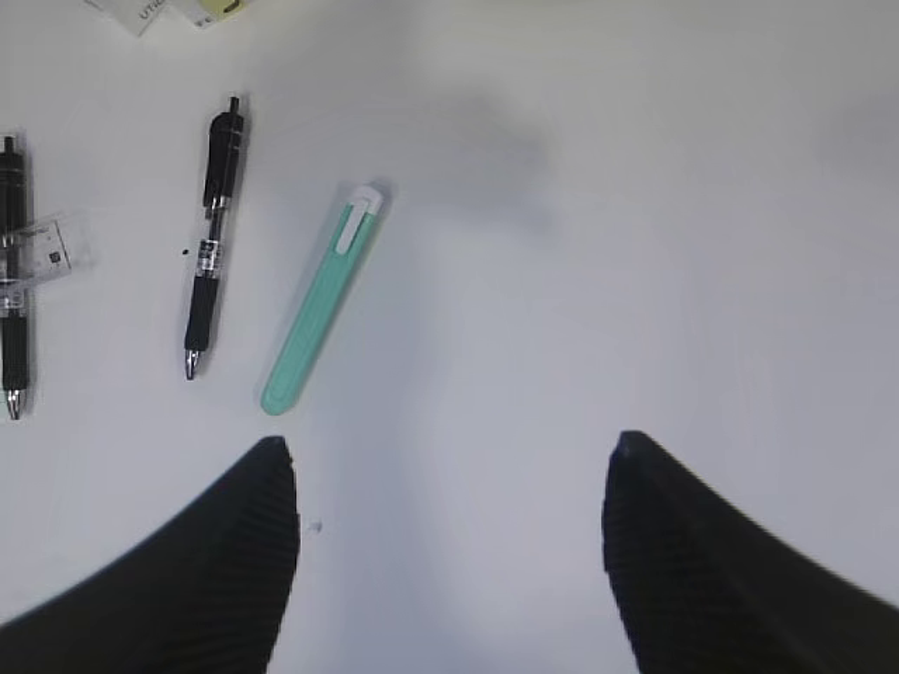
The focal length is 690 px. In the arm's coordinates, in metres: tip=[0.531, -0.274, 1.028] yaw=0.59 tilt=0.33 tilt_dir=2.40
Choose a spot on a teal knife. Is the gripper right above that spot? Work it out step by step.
Teal knife: at (325, 320)
Where the gripper would land: (472, 311)
Error right in the picture ≈ -0.074 m
Error up in the picture ≈ -0.005 m
Picture right, in the arm's axes = (cos(yaw), sin(yaw)) = (cos(0.59), sin(0.59)) = (0.831, 0.556)
Picture up, in the arm's axes = (-sin(yaw), cos(yaw)) = (-0.556, 0.831)
Move = error right * picture right + error up * picture up = -0.074 * (0.831, 0.556) + (-0.005) * (-0.556, 0.831) = (-0.059, -0.045) m
Target = tip + move = (0.531, -0.274) + (-0.059, -0.045) = (0.472, -0.319) m
Length of the move = sqrt((-0.059)^2 + (-0.045)^2) = 0.074 m
Lined up (within 0.02 m)? 0.074 >= 0.02, so no
